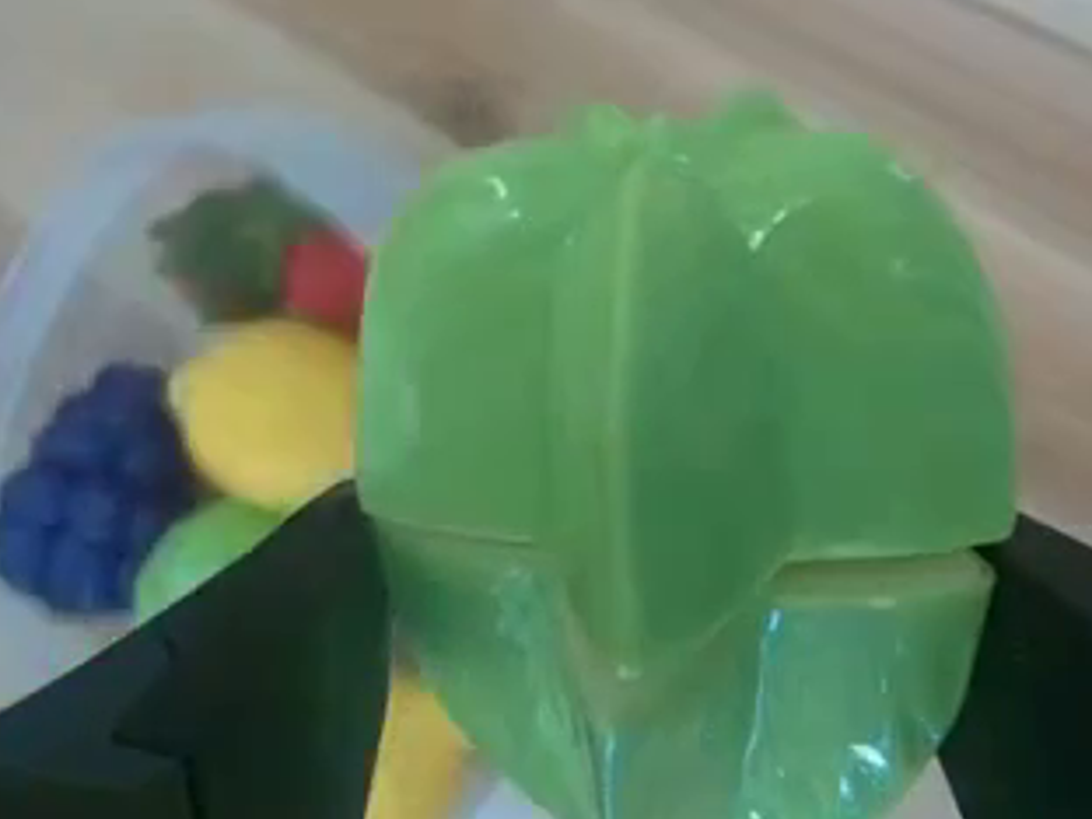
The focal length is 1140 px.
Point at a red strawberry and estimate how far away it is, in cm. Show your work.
Position in the image: (327, 267)
Opposite edges: (317, 322), (330, 232)
Apparent span = √((330 - 317)² + (322 - 232)²) = 91 px
Actual span ≈ 2.0 cm
Distance from the camera = focal length · actual span / apparent span = 1140 · 2.0 / 91 = 25.1 cm
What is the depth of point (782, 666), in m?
0.083
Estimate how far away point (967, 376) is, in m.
0.081
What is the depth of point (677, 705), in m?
0.081
